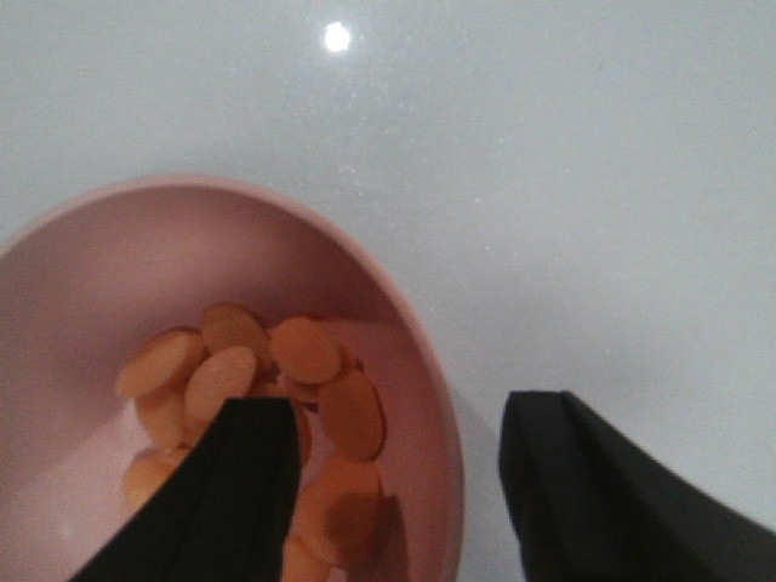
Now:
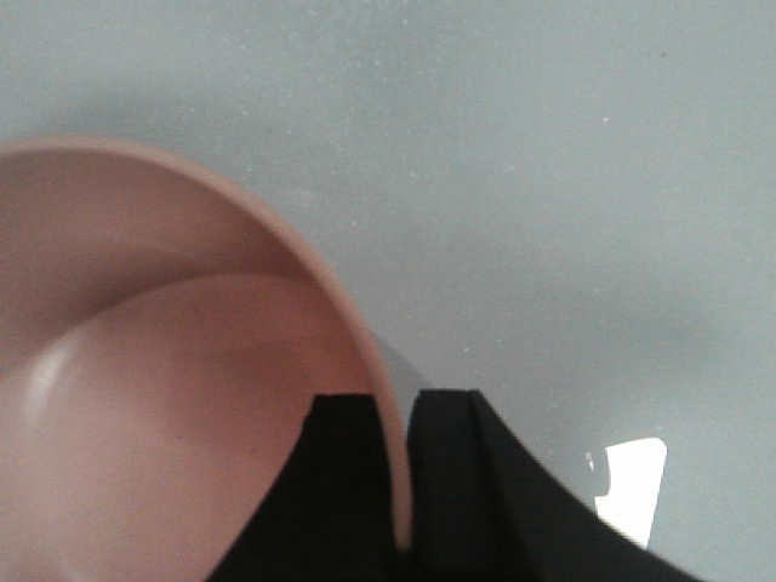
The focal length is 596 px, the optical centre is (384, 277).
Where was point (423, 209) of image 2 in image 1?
[429, 202]
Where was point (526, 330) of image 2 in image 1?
[523, 289]
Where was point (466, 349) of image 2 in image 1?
[475, 311]
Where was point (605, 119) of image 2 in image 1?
[563, 119]
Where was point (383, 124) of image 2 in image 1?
[391, 142]
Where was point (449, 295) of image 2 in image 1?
[457, 268]
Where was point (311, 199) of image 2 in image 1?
[338, 205]
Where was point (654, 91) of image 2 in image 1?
[597, 95]
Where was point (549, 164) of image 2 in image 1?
[524, 157]
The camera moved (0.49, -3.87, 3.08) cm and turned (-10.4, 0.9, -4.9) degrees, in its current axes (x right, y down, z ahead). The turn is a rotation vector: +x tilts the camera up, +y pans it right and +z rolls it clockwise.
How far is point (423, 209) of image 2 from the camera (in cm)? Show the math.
In image 1: (429, 202)
Lens distortion: small
Without the rotation = (429, 202) rotated by (10.4, -0.9, 4.9) degrees = (432, 93)
Disparity in y = 93 - 209 = -116 px
Pixels from centre = 93 - 277 = -184 px
Depth = (focal length * move down - pixels from centre * move ahead) / disparity = (596 * (-3.87) - (-184) * 3.08) / (-116) = (-2306.52 - (-566.72)) / (-116) = -1739.8 / (-116) = 15.0 cm
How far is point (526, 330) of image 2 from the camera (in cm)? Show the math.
In image 1: (523, 289)
Lens distortion: small
Without the rotation = (523, 289) rotated by (10.4, -0.9, 4.9) degrees = (518, 192)
Disparity in y = 192 - 330 = -138 px
Pixels from centre = 192 - 277 = -85 px
Depth = (focal length * move down - pixels from centre * move ahead) / disparity = (596 * (-3.87) - (-85) * 3.08) / (-138) = (-2306.52 - (-261.8)) / (-138) = -2044.72 / (-138) = 14.8 cm
